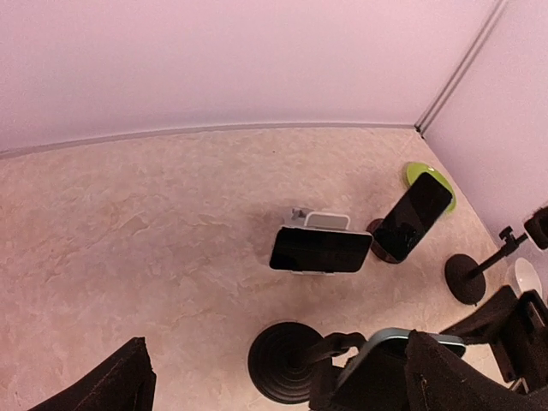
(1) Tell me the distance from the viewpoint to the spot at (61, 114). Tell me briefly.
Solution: It's roughly 442 millimeters from the lens.
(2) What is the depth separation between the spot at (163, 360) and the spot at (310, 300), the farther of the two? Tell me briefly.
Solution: Depth difference is 103 millimeters.
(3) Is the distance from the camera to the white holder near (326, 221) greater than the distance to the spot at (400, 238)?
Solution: No
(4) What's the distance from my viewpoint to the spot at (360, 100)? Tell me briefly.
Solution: Roughly 705 millimeters from the viewpoint.
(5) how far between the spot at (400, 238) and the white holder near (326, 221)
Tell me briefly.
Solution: It's about 154 millimeters.
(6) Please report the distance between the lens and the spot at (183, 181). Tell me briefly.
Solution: 492 millimeters or so.
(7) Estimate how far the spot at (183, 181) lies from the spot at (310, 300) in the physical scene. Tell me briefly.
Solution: Close to 280 millimeters.
